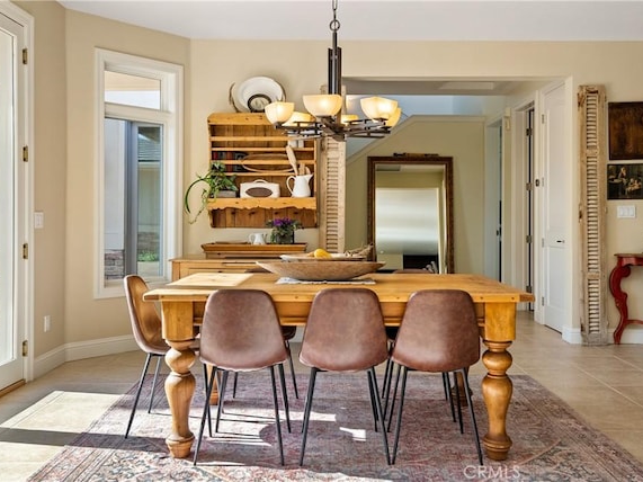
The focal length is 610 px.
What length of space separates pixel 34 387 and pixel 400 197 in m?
6.15

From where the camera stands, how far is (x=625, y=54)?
17.8 ft

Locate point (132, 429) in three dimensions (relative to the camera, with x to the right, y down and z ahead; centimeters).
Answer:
(-98, 98, 318)

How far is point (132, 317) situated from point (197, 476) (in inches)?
36.7

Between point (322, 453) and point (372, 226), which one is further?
point (372, 226)

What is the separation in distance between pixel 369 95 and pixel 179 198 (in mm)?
3130

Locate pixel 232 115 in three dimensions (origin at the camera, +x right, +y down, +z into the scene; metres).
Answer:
(-0.77, -1.08, 5.26)

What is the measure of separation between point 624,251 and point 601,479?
3.39 meters

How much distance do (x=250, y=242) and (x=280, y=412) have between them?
212cm

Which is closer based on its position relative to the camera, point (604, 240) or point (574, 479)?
point (574, 479)

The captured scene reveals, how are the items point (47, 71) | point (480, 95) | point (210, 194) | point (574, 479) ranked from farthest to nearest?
point (480, 95)
point (210, 194)
point (47, 71)
point (574, 479)

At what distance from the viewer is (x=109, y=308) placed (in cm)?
507

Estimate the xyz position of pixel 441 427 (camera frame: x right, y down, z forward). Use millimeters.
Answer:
(641, 991, 3221)

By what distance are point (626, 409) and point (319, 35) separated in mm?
3809

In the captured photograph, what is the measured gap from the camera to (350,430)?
3.16 metres

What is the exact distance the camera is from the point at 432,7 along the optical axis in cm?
465

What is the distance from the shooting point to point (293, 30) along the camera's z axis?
5264mm

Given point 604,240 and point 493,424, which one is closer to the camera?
point 493,424

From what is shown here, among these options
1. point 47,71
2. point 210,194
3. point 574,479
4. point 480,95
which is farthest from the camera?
point 480,95

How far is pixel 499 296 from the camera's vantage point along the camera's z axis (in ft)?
8.83

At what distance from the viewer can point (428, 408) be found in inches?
140

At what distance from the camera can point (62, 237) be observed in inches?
187

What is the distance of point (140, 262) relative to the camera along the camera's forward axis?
5332 mm
